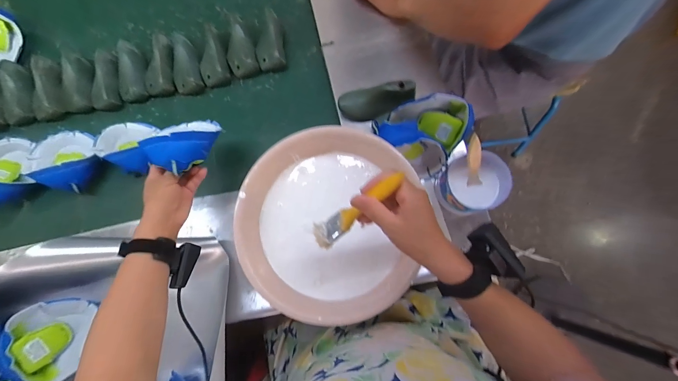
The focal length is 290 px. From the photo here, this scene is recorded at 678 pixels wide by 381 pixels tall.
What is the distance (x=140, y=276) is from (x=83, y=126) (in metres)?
0.532

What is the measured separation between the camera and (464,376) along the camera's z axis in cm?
28.4

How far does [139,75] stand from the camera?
67.4 cm

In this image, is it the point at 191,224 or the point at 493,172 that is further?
the point at 191,224

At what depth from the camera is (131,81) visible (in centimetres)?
66.7

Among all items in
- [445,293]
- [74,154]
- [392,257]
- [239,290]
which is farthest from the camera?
[74,154]

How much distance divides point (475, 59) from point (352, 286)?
619 millimetres

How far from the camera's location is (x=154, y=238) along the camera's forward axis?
0.421 m

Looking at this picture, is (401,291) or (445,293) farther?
(401,291)

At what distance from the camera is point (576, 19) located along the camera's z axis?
1.838ft

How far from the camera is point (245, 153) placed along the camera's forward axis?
2.142 feet

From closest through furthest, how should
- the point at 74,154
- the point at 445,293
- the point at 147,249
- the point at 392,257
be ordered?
the point at 445,293, the point at 147,249, the point at 392,257, the point at 74,154

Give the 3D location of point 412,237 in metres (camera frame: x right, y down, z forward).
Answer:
(0.084, 0.053, 0.328)

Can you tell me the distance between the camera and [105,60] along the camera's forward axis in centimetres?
67.4

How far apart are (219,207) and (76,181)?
310 mm

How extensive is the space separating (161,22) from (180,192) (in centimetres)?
54.1

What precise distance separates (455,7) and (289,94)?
1.248 ft

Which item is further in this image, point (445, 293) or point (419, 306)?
point (419, 306)

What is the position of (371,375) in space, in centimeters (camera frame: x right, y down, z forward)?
(3.4, 19.2, 29.9)

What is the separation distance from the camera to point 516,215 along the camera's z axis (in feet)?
4.105

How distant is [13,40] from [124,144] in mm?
436

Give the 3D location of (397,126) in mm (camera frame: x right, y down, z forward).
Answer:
(104, -115, 516)

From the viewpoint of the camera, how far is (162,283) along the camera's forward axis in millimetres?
408
